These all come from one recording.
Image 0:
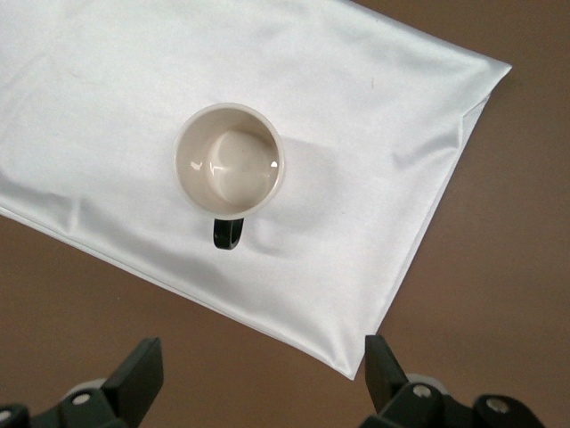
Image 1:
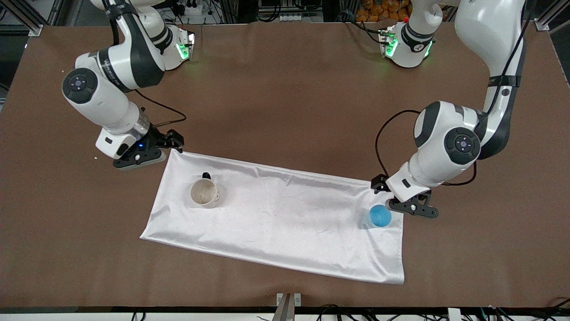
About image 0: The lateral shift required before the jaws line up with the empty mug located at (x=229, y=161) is 1.9 inches left.
